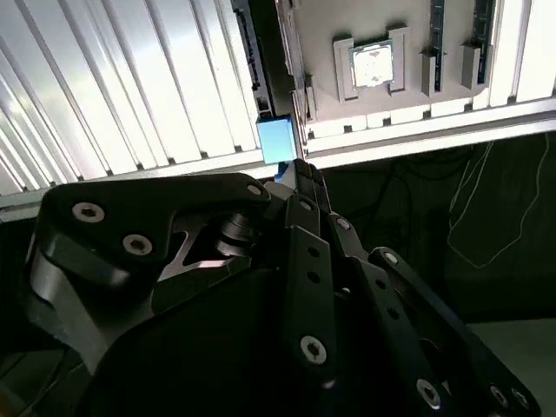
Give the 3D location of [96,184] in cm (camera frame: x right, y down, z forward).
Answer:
(-4.3, -0.5, 8.1)

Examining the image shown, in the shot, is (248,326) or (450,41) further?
(450,41)

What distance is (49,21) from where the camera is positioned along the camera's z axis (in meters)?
0.318

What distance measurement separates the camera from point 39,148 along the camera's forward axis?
391mm

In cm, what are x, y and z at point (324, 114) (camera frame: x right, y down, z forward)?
(4.8, -9.3, 34.5)

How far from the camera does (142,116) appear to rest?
365 mm

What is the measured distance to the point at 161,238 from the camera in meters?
0.077

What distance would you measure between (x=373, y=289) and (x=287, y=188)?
0.218ft

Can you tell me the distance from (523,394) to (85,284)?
0.107 m

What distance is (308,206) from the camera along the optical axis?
126 millimetres

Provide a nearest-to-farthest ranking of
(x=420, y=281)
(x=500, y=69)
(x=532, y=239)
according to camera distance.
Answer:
1. (x=420, y=281)
2. (x=500, y=69)
3. (x=532, y=239)

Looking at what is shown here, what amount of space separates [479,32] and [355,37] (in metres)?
0.101

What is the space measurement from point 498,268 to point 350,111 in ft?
5.068

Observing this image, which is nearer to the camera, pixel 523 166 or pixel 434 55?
pixel 434 55

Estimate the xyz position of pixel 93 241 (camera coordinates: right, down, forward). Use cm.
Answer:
(-3.6, 0.7, 6.8)

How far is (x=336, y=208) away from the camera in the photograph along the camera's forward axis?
1388 mm

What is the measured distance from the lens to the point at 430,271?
1.543m

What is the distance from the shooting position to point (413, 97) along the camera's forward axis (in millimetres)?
329

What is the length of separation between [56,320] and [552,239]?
5.974 feet

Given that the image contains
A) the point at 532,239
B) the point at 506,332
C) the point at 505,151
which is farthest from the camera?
the point at 506,332

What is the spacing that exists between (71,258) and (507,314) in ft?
6.792

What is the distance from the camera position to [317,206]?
12.9 centimetres

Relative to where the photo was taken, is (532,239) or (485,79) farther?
(532,239)
